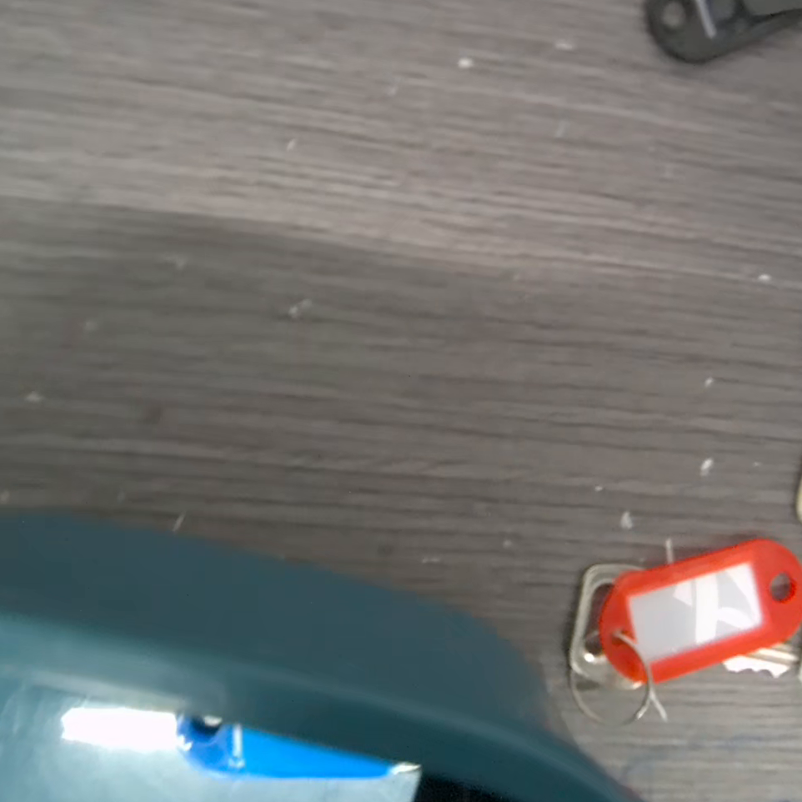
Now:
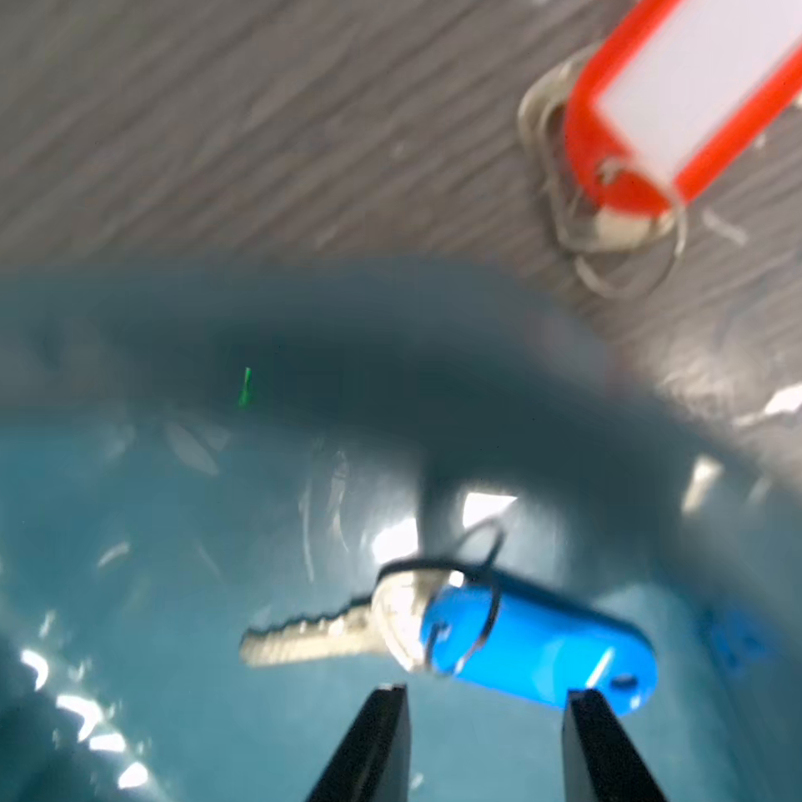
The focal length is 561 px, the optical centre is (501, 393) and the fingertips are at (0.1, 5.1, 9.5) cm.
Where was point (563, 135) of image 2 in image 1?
[603, 600]
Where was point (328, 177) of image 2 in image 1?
[458, 529]
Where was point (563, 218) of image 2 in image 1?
[577, 643]
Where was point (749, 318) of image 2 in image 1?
[647, 768]
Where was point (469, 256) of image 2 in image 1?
[509, 627]
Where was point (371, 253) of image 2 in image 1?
[453, 588]
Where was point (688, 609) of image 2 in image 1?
out of view
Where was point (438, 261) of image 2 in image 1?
[489, 618]
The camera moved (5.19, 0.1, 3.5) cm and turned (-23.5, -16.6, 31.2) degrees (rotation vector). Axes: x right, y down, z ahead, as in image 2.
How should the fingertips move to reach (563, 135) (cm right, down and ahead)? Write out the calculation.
In image 1: (603, 600)
Lens distortion: small
With the camera's turn undone = (603, 600) rotated by (23.5, 16.6, -31.2) degrees = (811, 246)
Disparity in x = 811 - 563 = 248 px
Pixels from centre = 811 - 501 = 310 px
Depth = (focal length * move right - pixels from centre * move ahead) / disparity = (561 * 5.19 - 310 * 3.5) / 248 = (2911.59 - 1085) / 248 = 1826.59 / 248 = 7.4 cm
Right of the camera ≈ 0.8 cm
Down from the camera ≈ -3.2 cm
From the fingertips = (right, down, depth) - fingertips = (0.8, -3.2, 7.4) - (0.1, 5.1, 9.5) = (0.7, -8.3, -2.1) cm
Between the fingers? no
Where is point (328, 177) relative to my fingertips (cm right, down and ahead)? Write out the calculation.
In image 1: (458, 529)
Lens distortion: small
With the camera's turn undone = (458, 529) rotated by (23.5, 16.6, -31.2) degrees = (632, 263)
Disparity in x = 632 - 328 = 304 px
Pixels from centre = 632 - 501 = 131 px
Depth = (focal length * move right - pixels from centre * move ahead) / disparity = (561 * 5.19 - 131 * 3.5) / 304 = (2911.59 - 458.5) / 304 = 2453.09 / 304 = 8.1 cm
Right of the camera ≈ -2.5 cm
Down from the camera ≈ -2.9 cm
From the fingertips = (right, down, depth) - fingertips = (-2.5, -2.9, 8.1) - (0.1, 5.1, 9.5) = (-2.6, -8.0, -1.4) cm
Between the fingers? no
